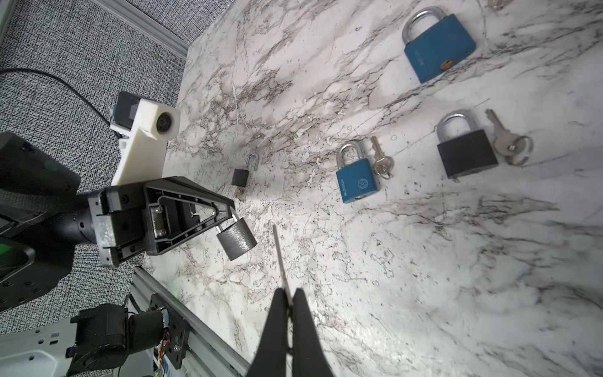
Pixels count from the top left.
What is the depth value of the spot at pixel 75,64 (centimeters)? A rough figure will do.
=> 59
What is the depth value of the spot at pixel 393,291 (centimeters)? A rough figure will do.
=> 19
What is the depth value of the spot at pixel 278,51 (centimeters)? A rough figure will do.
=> 38
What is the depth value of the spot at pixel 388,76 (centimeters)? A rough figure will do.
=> 23
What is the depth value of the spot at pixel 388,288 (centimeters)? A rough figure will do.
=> 19
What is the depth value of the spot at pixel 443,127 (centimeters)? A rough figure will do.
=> 19
